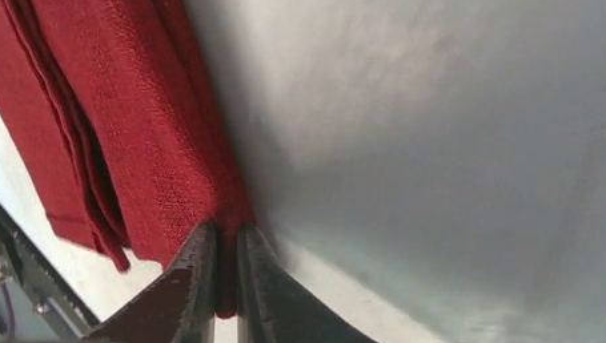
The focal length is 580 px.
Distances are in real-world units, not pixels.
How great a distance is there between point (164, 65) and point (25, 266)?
1.326 feet

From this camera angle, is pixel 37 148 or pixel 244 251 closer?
pixel 244 251

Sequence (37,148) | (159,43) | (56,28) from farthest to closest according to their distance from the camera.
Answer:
(37,148) → (56,28) → (159,43)

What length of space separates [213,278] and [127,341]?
0.135 feet

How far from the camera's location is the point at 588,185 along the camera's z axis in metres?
0.087

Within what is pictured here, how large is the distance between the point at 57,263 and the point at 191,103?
0.294 meters

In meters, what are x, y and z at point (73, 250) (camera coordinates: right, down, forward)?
(-0.137, 0.047, 0.329)

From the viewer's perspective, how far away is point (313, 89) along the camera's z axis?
116 mm

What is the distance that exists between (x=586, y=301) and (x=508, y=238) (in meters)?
0.015

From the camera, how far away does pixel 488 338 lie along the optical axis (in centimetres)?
11.7

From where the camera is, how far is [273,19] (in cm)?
11.5

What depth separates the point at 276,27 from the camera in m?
0.115

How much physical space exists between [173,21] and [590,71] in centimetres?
8.8

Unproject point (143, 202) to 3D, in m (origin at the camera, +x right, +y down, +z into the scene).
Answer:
(-0.049, 0.010, 0.170)

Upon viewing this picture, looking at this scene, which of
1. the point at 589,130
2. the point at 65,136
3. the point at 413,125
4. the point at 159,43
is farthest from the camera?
the point at 65,136

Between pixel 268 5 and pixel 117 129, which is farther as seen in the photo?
pixel 117 129

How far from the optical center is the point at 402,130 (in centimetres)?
10.6

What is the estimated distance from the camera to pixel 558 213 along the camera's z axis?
9.3 centimetres

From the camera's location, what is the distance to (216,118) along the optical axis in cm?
14.2

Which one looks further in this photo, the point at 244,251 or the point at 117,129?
the point at 117,129

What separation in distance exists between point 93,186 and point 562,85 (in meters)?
0.157

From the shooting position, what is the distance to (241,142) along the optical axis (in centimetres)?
14.4

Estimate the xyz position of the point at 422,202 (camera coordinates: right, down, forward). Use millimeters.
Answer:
(22, 6, 111)
